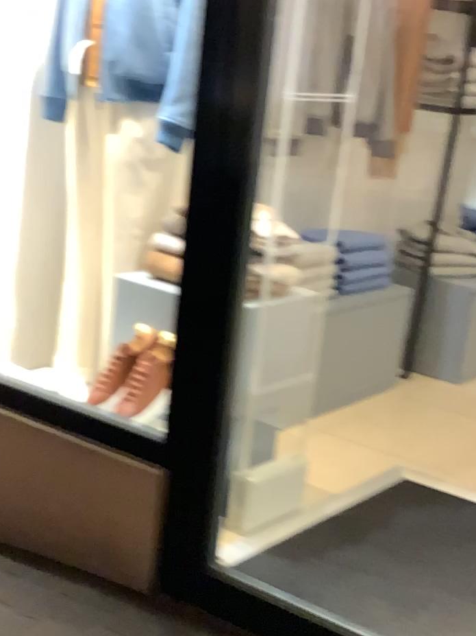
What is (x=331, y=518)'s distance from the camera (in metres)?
3.26

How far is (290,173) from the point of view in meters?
3.77

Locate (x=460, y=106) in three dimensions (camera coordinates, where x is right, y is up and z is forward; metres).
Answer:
(0.83, 0.78, 4.17)

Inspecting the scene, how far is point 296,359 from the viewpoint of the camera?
299cm

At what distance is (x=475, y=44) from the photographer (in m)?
4.19

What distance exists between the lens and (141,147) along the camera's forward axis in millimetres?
3054

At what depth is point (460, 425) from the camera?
13.2ft

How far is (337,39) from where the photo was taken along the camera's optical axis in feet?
11.7

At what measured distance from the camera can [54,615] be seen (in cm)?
248

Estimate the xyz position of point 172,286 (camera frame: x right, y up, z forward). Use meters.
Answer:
(-0.18, 0.09, 3.10)

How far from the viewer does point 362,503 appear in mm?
3428
